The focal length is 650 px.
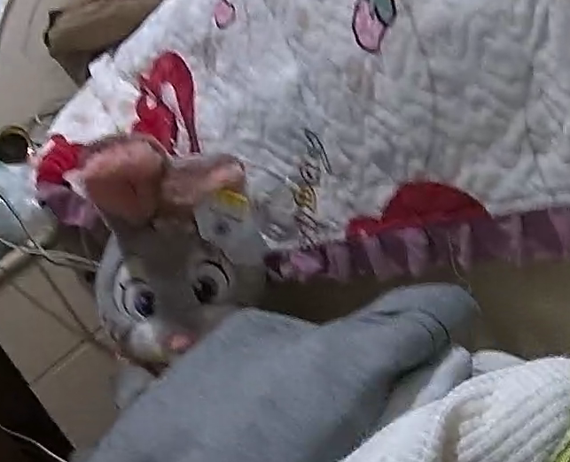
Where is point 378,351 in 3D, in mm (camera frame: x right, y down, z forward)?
(73, 95, 510)

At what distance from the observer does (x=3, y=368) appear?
0.882m

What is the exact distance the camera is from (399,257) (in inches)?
25.79

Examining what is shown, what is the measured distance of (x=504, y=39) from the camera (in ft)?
1.539

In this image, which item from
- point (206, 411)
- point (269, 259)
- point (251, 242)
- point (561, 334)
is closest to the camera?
point (206, 411)

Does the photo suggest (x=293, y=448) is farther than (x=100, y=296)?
No

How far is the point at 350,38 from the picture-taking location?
0.595 m

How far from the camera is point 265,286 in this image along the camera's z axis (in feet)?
2.780

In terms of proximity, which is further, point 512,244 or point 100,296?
point 100,296

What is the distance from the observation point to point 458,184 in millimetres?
558

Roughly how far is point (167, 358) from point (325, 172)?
0.918ft

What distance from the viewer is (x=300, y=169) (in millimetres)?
722

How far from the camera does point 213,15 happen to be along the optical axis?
77.7 cm

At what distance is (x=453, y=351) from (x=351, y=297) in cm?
24.6

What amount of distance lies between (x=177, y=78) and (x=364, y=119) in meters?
0.356

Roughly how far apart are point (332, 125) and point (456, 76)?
16.4 centimetres

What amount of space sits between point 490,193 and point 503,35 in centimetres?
13.6

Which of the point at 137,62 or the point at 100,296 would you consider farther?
the point at 137,62

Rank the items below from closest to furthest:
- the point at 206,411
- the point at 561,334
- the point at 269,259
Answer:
the point at 206,411, the point at 561,334, the point at 269,259

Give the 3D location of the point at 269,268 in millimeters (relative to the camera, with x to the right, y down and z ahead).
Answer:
(-19, 48, 846)

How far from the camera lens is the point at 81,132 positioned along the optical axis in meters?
1.013

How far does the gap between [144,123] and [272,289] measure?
0.324m

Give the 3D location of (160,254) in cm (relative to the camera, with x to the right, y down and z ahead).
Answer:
(-14.2, 2.4, 74.8)
